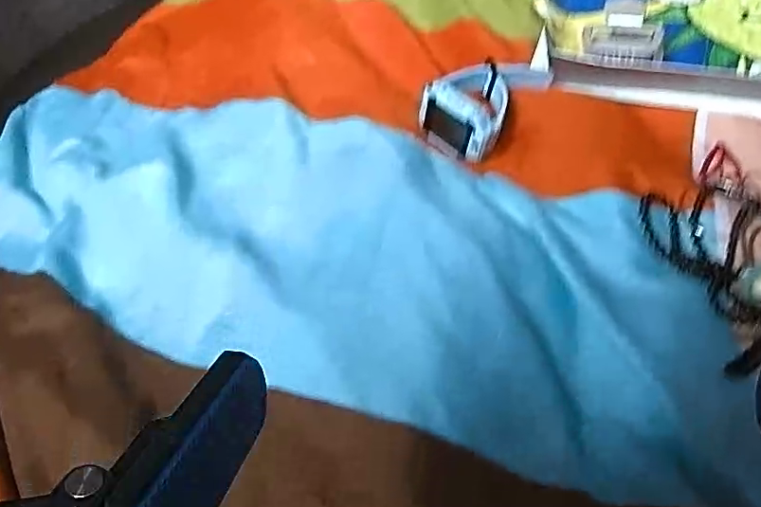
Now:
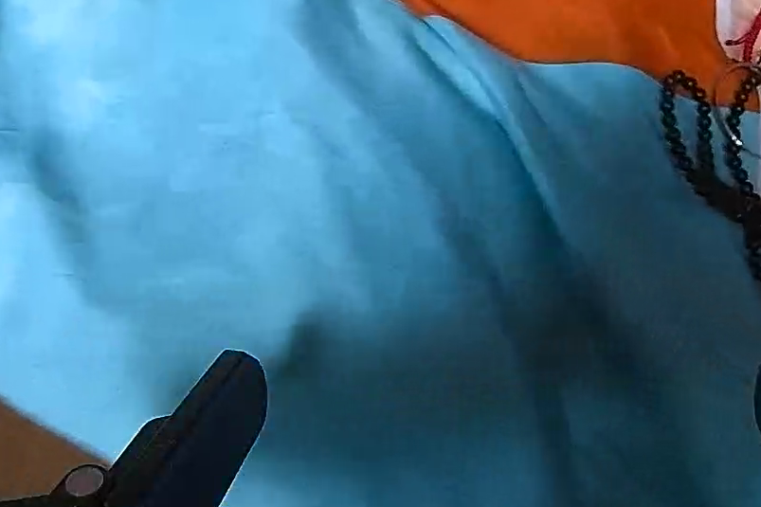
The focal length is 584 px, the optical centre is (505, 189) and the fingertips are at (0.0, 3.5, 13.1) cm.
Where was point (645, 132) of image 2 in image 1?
[630, 230]
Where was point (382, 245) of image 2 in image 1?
[460, 286]
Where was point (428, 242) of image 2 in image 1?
[489, 289]
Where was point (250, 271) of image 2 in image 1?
[382, 296]
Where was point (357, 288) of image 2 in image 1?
[446, 306]
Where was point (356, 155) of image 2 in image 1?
[443, 244]
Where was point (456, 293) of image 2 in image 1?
[506, 316]
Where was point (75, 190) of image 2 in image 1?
[268, 259]
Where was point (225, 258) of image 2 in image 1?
[363, 287]
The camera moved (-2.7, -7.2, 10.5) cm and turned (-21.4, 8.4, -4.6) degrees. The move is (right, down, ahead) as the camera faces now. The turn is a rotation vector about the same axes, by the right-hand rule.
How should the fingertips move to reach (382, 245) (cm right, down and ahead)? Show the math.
Match in image 1: (460, 286)
Lens distortion: small
Without the rotation = (460, 286) rotated by (21.4, -8.4, 4.6) degrees = (372, 57)
Disparity in y = 57 - 245 = -188 px
Pixels from centre = 57 - 189 = -132 px
Depth = (focal length * move down - pixels from centre * move ahead) / disparity = (584 * (-7.2) - (-132) * 10.5) / (-188) = (-4204.8 - (-1386)) / (-188) = -2818.8 / (-188) = 15.0 cm
Right of the camera = (x - centre x) * depth / focal length = (382 - 505) * 15.0 / 584 = -3.2 cm
Down from the camera = (y - centre y) * depth / focal length = (245 - 189) * 15.0 / 584 = 1.4 cm
Offset = (right, down, depth) - fingertips = (-3.2, 1.4, 15.0) - (0.0, 3.5, 13.1) = (-3.2, -2.1, 1.9) cm
Between the fingers? no
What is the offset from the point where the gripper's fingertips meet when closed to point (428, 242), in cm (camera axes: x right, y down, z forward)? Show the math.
Match in image 1: (489, 289)
Lens distortion: small
Without the rotation = (489, 289) rotated by (21.4, -8.4, 4.6) degrees = (402, 63)
Disparity in y = 63 - 242 = -179 px
Pixels from centre = 63 - 189 = -126 px
Depth = (focal length * move down - pixels from centre * move ahead) / disparity = (584 * (-7.2) - (-126) * 10.5) / (-179) = (-4204.8 - (-1323)) / (-179) = -2881.8 / (-179) = 16.1 cm
Right of the camera = (x - centre x) * depth / focal length = (428 - 505) * 16.1 / 584 = -2.1 cm
Down from the camera = (y - centre y) * depth / focal length = (242 - 189) * 16.1 / 584 = 1.5 cm
Offset = (right, down, depth) - fingertips = (-2.1, 1.5, 16.1) - (0.0, 3.5, 13.1) = (-2.1, -2.0, 3.0) cm
Between the fingers? no
